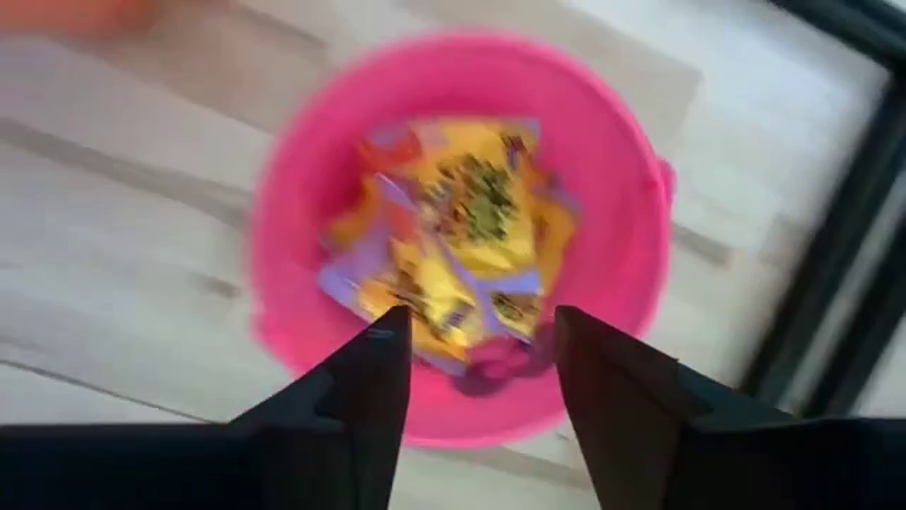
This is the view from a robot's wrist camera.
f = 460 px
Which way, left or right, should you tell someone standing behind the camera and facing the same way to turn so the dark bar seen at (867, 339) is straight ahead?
Right
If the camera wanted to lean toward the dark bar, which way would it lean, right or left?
Right
